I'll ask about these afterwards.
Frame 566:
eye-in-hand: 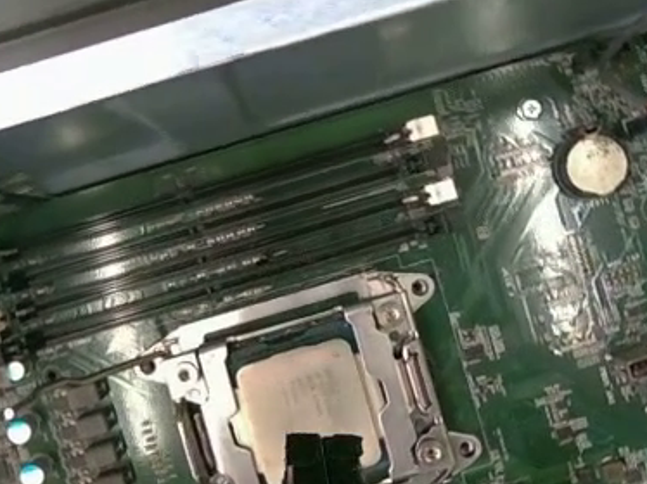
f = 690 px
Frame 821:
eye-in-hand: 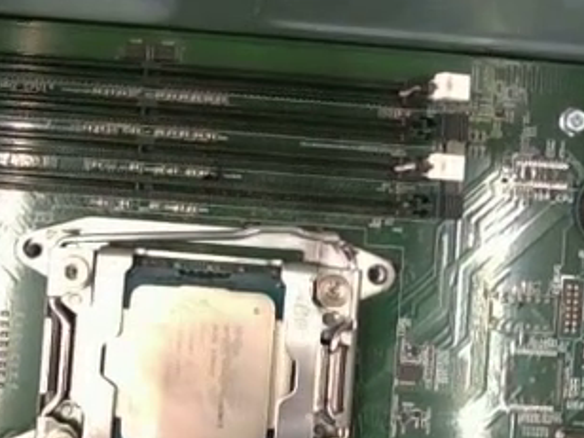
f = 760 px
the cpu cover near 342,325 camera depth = 202 mm.
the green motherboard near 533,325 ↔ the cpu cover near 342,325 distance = 54 mm.
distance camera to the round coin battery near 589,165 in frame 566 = 227 mm.
